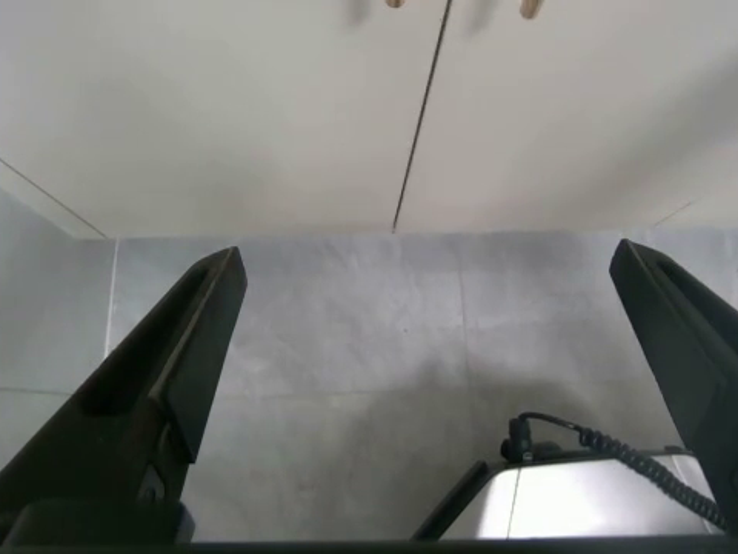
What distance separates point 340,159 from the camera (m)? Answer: ~0.450 meters
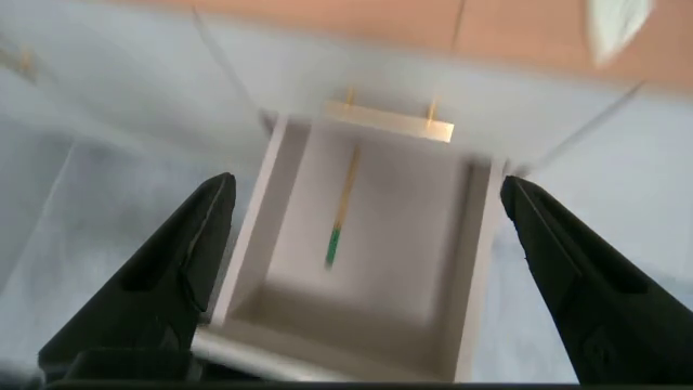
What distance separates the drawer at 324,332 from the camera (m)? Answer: ~0.591 meters
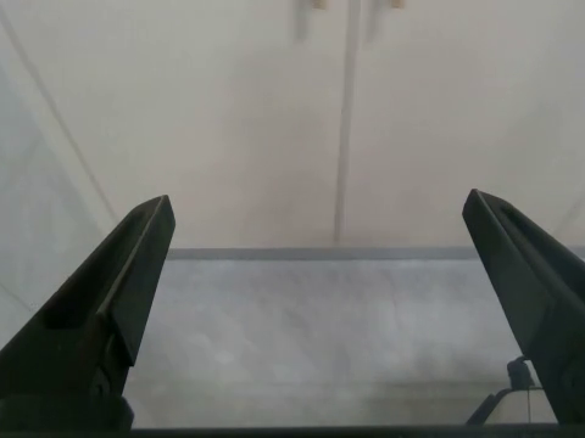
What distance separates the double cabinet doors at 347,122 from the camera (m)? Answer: ~0.501 meters
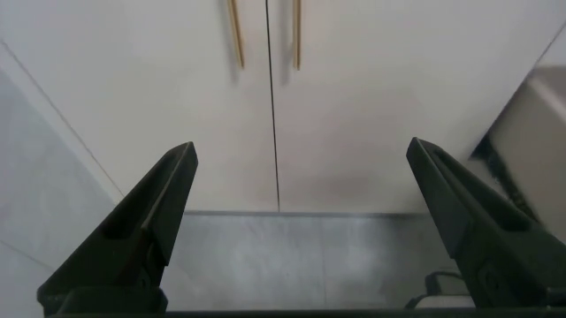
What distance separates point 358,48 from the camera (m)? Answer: ~0.375 meters
